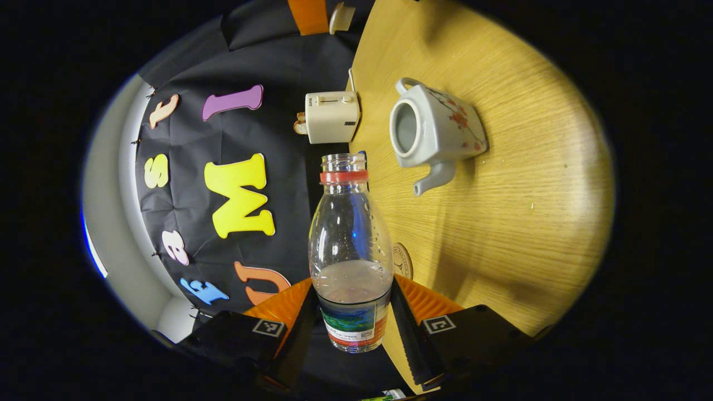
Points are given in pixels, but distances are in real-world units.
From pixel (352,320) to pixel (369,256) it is 2.3in.
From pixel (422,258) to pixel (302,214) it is 20.2in.
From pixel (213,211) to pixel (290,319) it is 30.3in.
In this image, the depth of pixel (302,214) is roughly 24.8in.
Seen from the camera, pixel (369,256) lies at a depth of 3.9in.
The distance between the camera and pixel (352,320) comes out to 3.9in.
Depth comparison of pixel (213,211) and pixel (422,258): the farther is pixel (213,211).
